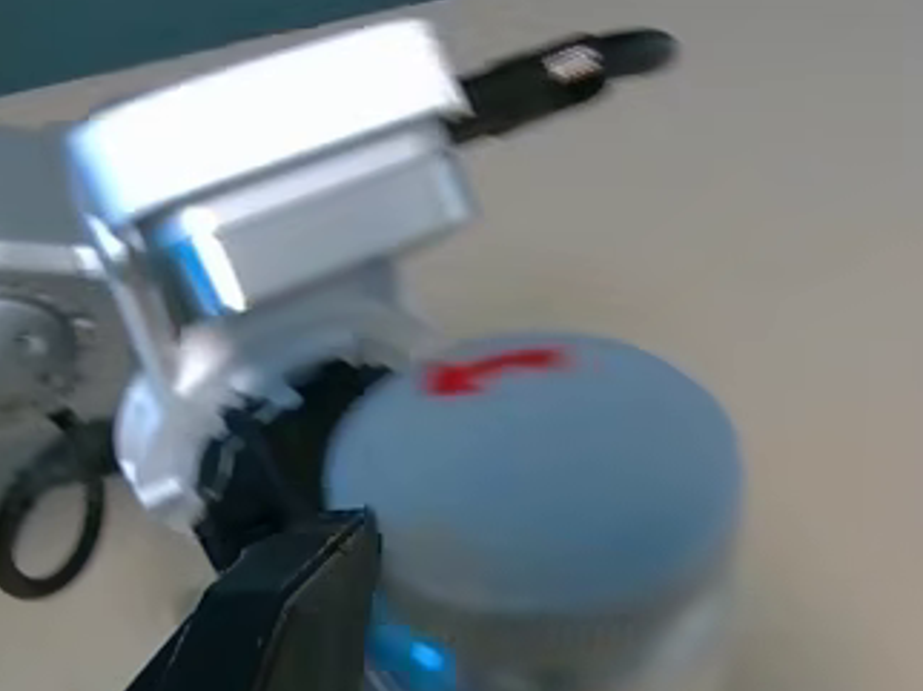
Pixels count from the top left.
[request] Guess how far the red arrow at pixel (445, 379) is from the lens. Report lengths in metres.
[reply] 0.16 m
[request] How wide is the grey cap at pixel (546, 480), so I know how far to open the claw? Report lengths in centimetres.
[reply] 5 cm
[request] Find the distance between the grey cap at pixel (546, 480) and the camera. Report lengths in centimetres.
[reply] 14 cm
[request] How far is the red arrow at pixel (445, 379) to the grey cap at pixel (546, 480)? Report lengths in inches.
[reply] 1 in
